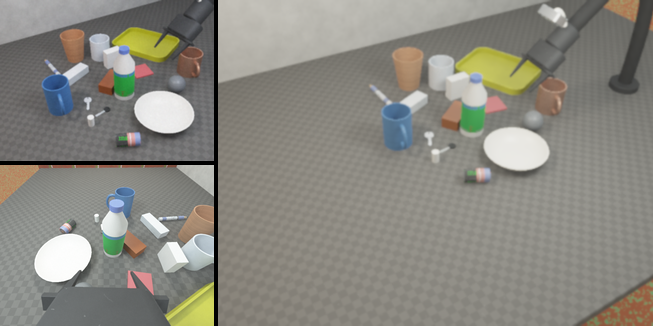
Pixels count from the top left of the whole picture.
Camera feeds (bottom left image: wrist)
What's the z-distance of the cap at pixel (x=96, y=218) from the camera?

roughly 40.2 cm

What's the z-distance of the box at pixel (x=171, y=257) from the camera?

roughly 25.5 cm

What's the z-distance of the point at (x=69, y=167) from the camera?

roughly 82.0 cm

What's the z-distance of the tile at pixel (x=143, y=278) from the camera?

roughly 27.6 cm

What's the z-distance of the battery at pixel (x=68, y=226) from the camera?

roughly 36.4 cm

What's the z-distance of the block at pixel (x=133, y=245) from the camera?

roughly 31.0 cm

